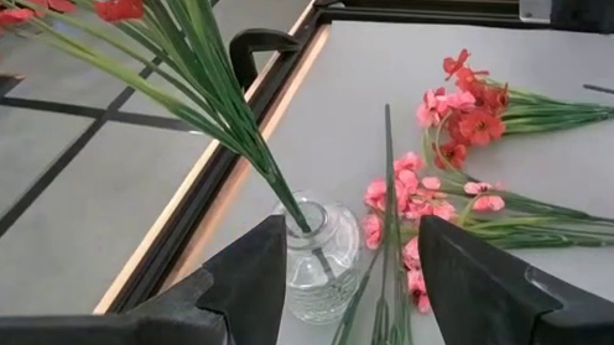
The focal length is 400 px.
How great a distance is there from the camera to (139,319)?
0.037m

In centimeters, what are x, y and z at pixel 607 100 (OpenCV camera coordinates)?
(32.2, -7.7, 41.8)

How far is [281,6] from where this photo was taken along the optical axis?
8.292 ft

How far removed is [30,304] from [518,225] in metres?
1.510

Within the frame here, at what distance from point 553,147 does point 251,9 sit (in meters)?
2.468

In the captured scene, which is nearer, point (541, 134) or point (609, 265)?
point (609, 265)

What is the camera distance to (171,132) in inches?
72.05

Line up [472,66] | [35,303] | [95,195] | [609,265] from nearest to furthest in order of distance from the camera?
[609,265], [472,66], [35,303], [95,195]

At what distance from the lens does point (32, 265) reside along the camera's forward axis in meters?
1.426

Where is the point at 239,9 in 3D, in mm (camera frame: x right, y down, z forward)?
(-435, -1056, 2577)

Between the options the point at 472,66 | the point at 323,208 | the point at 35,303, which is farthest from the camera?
the point at 35,303

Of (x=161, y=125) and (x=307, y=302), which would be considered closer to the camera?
(x=307, y=302)

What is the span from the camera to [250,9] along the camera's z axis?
2556mm

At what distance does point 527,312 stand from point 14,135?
2.428m

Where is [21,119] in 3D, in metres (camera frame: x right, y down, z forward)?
(-1.462, -0.273, 2.064)

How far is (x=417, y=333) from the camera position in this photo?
293 mm

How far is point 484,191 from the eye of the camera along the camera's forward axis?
1.158 ft

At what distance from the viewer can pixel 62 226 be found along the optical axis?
5.017 feet

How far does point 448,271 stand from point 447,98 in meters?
0.323

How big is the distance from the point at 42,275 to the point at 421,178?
4.830 ft

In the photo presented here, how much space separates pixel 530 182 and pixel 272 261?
1.156 ft

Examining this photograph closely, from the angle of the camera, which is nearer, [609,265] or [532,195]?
[609,265]

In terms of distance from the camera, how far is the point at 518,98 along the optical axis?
0.407m
